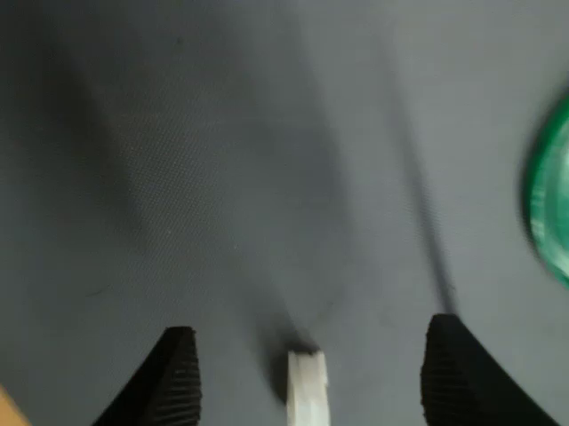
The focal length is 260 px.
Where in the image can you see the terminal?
(308, 390)

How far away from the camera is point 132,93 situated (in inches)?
5.24

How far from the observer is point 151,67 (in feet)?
0.441

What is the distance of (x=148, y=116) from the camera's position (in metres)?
0.135
